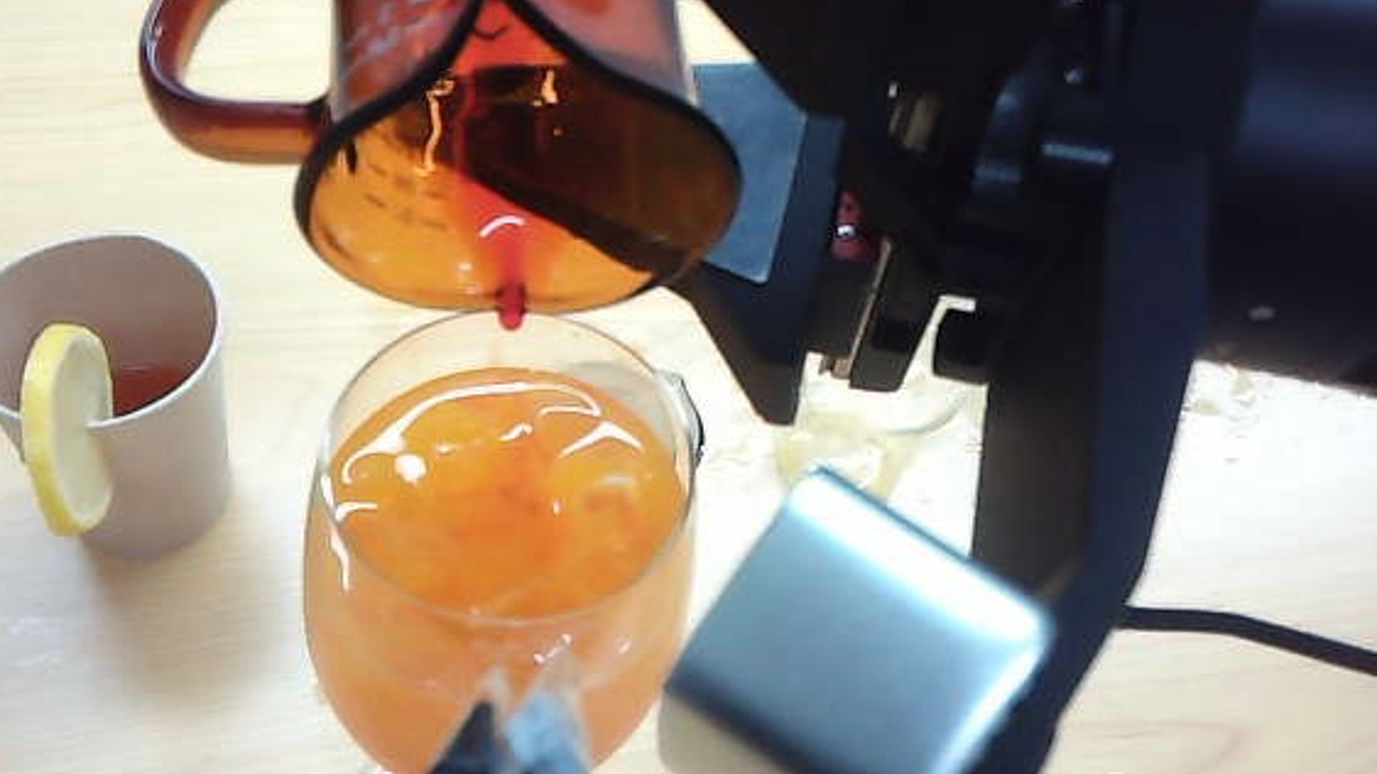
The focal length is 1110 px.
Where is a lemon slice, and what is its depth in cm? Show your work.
Pixel: (62, 424)
Edges: (67, 324), (67, 535)
Span in the image = 535 - 324 = 211 px
Physical span ≈ 5.6 cm
Depth = focal length · physical span / span in the image = 1110 · 5.6 / 211 = 29.5 cm
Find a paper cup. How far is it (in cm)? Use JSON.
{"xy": [172, 469], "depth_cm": 34.4}
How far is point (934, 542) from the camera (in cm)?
8.5
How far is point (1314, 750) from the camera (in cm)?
38.5
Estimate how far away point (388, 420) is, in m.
0.209
